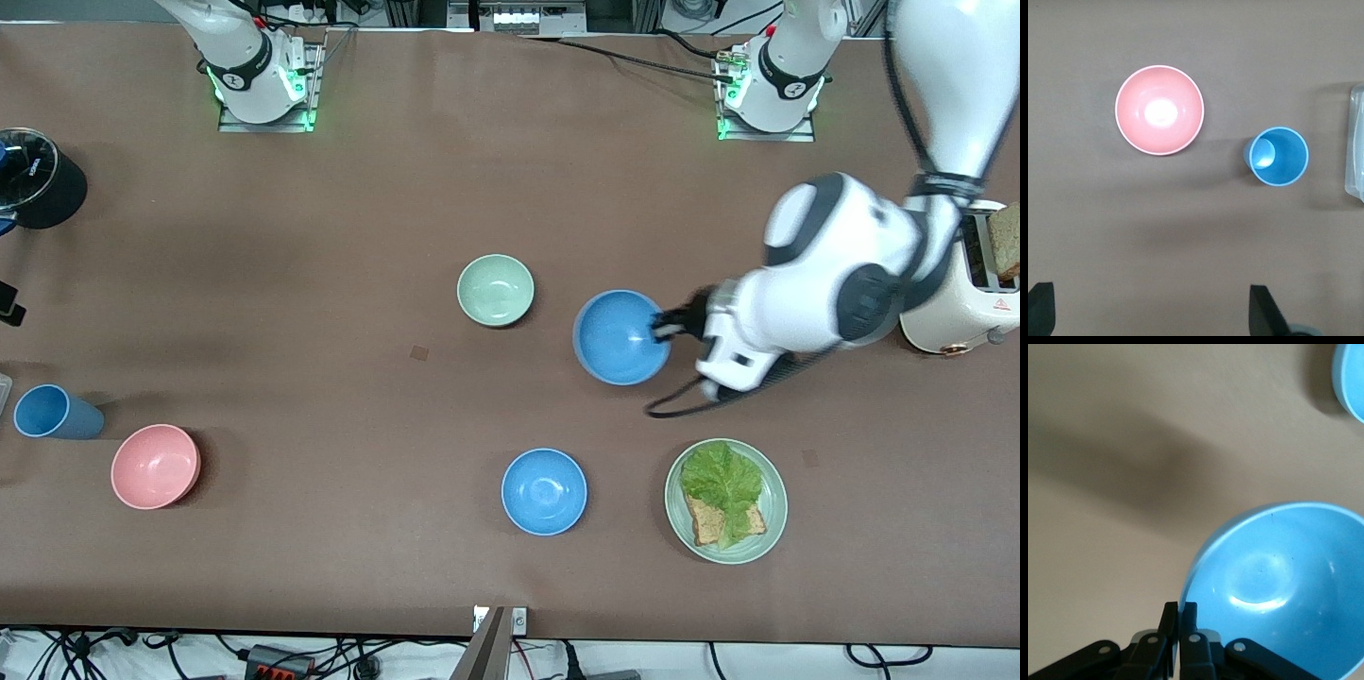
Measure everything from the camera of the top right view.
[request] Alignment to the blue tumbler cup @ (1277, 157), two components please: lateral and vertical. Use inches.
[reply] right by 7.2 in / up by 1.5 in
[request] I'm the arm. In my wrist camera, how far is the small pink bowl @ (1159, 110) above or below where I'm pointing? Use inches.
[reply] up by 4.5 in
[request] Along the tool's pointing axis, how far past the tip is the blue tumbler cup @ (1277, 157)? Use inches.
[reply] 15.5 in
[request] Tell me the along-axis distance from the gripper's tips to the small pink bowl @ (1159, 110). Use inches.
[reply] 15.7 in
